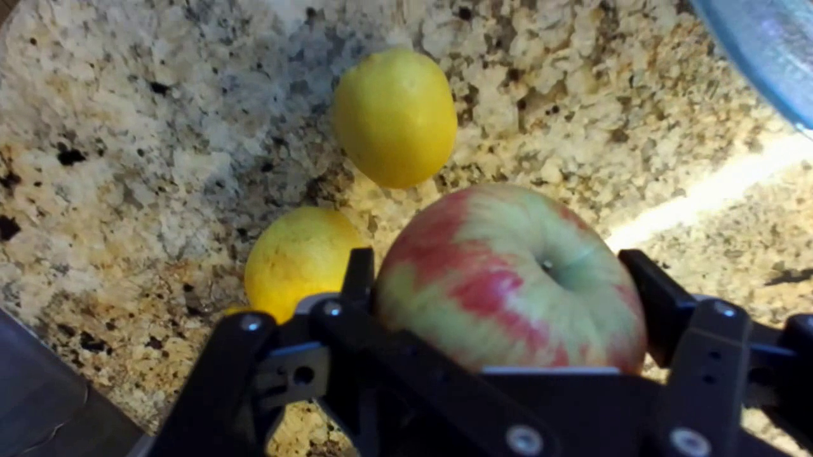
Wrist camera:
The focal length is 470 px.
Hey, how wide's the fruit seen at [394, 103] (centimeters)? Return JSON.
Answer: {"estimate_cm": 5.3}
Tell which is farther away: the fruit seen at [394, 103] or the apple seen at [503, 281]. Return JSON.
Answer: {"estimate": "fruit"}
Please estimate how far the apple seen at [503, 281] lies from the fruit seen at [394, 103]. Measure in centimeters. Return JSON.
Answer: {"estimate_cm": 10.3}
